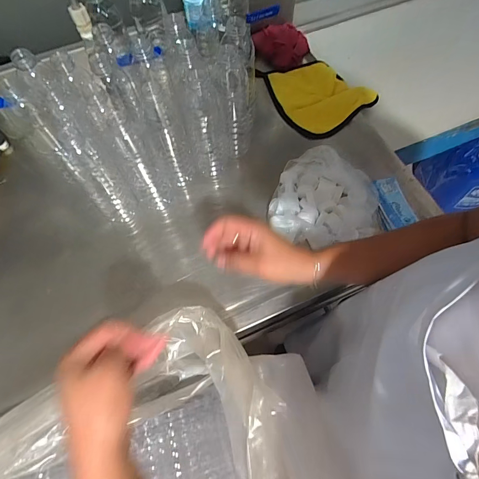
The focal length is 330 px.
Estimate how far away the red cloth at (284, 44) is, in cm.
76.0
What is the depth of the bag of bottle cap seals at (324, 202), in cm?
55.1
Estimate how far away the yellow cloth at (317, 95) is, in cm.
72.0
